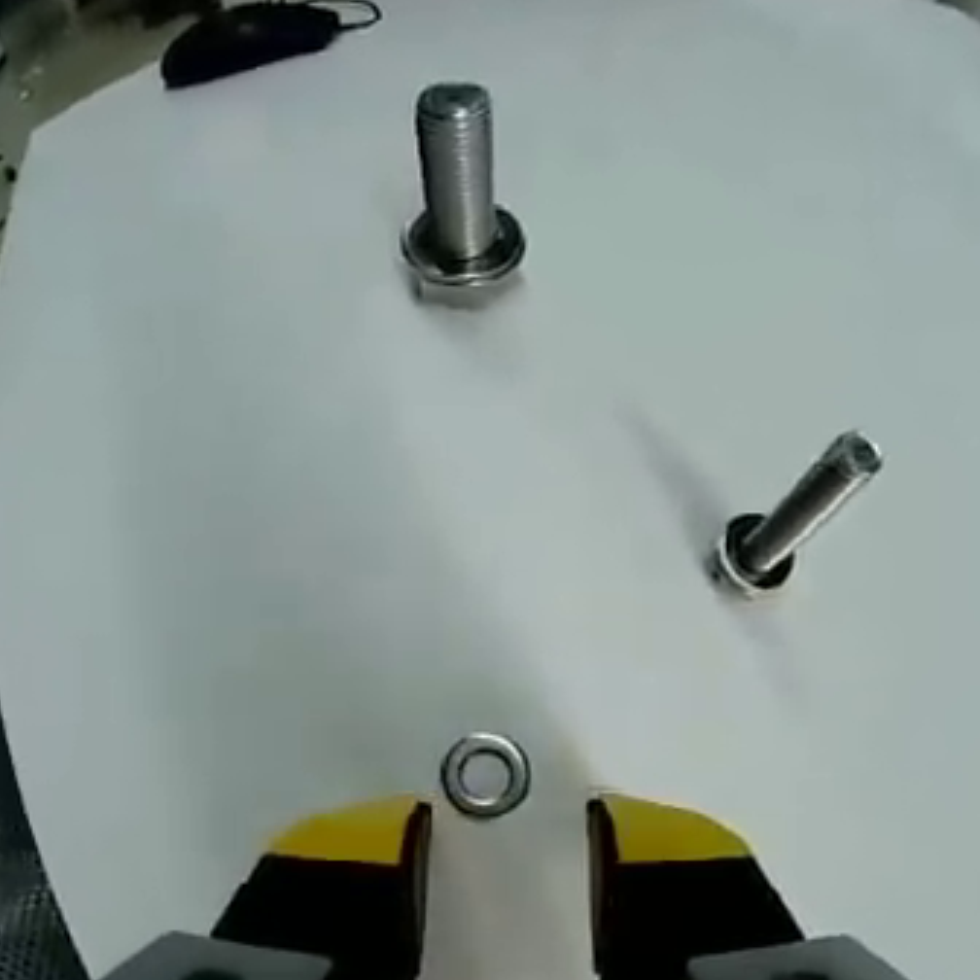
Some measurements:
In order to be centred horizontally, the thin silver threaded stud would have to be shifted to the left.
For the thin silver threaded stud versus the small flat silver metal washer in the camera frame, the vertical direction is up.
The side of the image the small flat silver metal washer must move toward to reach the thin silver threaded stud is the right.
